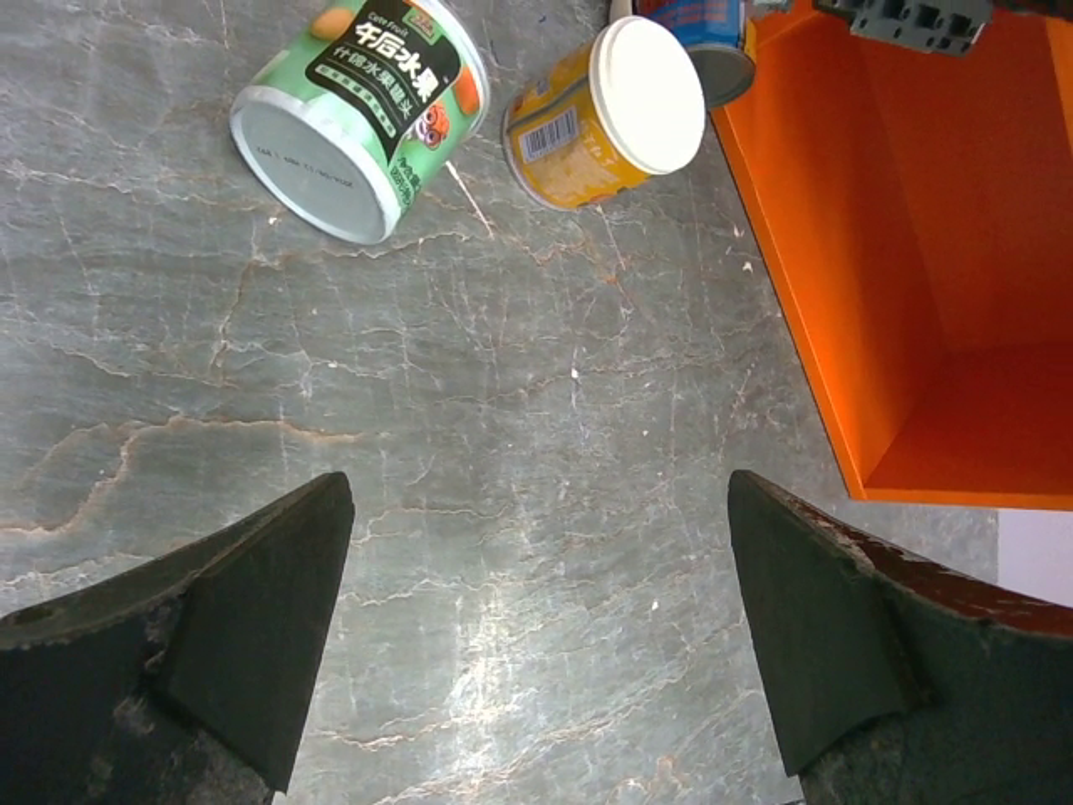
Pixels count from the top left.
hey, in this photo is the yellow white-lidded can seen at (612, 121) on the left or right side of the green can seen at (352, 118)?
right
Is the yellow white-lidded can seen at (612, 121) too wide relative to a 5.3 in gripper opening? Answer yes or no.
no
